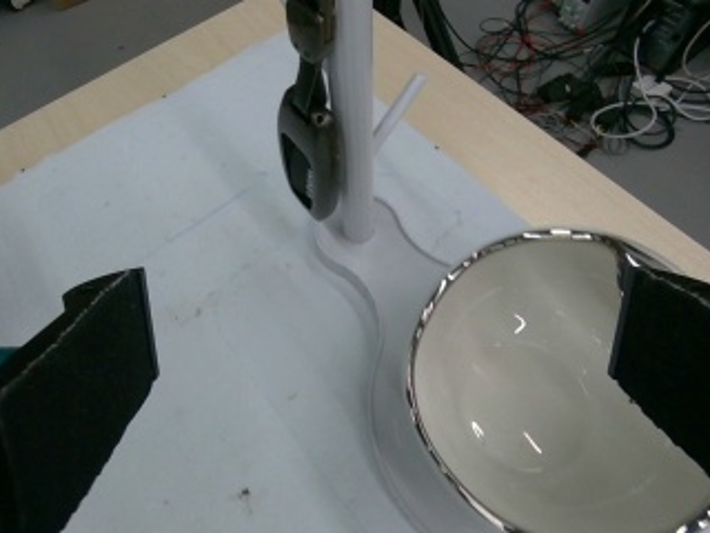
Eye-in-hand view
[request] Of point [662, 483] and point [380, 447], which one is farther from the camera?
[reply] Point [380, 447].
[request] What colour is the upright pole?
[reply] White
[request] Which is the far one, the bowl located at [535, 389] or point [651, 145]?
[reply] Point [651, 145].
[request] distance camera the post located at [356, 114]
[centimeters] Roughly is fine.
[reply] Approximately 23 cm.
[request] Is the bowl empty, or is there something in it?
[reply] It looks empty
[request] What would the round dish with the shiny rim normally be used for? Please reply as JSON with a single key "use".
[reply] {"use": "holding or serving food"}
